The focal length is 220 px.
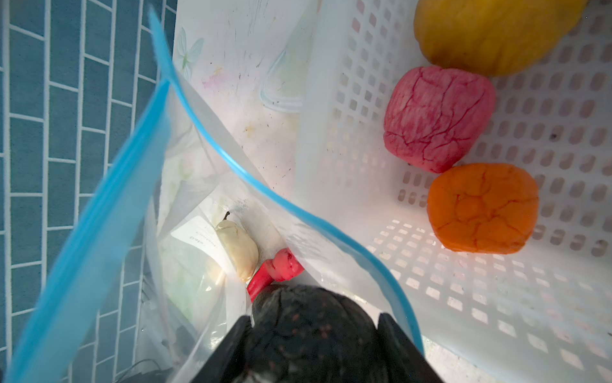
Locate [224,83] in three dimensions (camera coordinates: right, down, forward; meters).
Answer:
(-0.137, -0.169, 0.380)

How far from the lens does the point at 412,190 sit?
20.1 centimetres

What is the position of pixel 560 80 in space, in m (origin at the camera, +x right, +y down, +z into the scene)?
(0.176, -0.072, 0.149)

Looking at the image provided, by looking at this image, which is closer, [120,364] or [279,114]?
[279,114]

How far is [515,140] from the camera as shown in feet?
0.529

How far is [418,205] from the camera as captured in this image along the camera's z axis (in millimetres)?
197

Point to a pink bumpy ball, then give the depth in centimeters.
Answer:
(435, 115), 13.4 centimeters

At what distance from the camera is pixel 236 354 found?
0.234ft

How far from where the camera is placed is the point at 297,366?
0.061m

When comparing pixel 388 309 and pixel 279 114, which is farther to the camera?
pixel 279 114

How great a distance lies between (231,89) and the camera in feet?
1.207

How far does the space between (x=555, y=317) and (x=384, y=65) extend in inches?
6.88

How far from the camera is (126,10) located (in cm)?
46.5

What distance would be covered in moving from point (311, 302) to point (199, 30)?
51.5 cm

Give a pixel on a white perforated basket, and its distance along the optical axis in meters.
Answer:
(499, 300), 0.112 meters

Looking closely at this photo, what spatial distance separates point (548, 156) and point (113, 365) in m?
0.912

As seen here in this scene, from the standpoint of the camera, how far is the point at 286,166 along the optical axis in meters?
0.295

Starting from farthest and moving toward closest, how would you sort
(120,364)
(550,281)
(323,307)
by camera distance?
(120,364), (550,281), (323,307)
